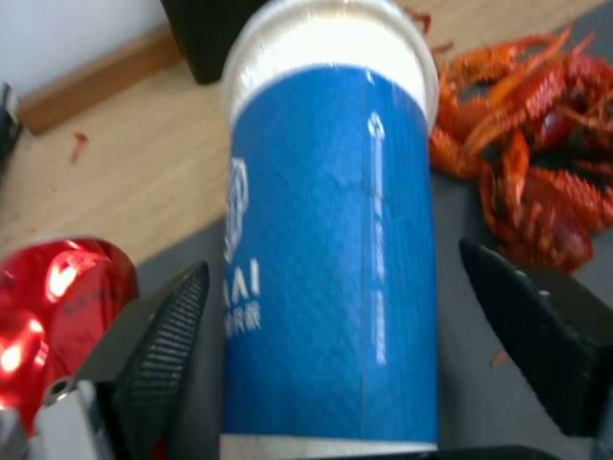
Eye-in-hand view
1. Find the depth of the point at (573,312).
The depth is 7.6 cm.
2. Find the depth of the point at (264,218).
The depth is 10.1 cm.
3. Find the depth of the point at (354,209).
The depth is 9.4 cm.
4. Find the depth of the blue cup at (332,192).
The depth is 9.5 cm.
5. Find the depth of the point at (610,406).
The depth is 6.7 cm.
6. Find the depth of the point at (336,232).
The depth is 9.2 cm.
